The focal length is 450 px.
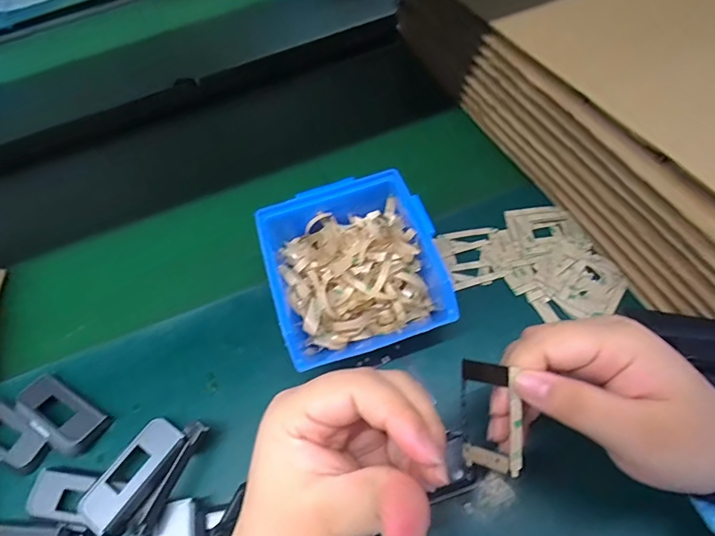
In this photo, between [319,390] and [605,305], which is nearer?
[319,390]

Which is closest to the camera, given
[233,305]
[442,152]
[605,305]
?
[605,305]

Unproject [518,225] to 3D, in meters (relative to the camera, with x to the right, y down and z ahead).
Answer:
(0.142, -0.038, 0.397)

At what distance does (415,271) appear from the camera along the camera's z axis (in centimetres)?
36.0

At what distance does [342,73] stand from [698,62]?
466 millimetres

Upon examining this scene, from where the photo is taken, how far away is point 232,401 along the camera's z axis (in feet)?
1.146

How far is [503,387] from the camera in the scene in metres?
0.226

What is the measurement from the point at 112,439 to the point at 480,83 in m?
0.451

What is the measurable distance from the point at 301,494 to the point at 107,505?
7.72 inches

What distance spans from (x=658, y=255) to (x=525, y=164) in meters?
0.152

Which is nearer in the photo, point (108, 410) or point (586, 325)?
point (586, 325)

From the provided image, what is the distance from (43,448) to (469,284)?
1.149 feet

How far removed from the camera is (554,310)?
35.3cm

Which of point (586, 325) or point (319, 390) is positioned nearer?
point (319, 390)

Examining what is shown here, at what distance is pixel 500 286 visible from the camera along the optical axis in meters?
0.371

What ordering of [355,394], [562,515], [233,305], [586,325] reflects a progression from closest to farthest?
[355,394] < [586,325] < [562,515] < [233,305]

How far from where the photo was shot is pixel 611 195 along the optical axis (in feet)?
1.103

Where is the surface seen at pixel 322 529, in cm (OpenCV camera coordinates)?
(-1.4, 10.4, 17.9)

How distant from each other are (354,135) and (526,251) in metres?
0.467

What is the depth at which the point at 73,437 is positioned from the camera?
12.88 inches

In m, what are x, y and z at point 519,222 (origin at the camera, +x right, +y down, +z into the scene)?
(0.144, -0.040, 0.398)

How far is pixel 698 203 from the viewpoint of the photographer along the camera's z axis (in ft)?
0.909

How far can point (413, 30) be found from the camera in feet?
1.791
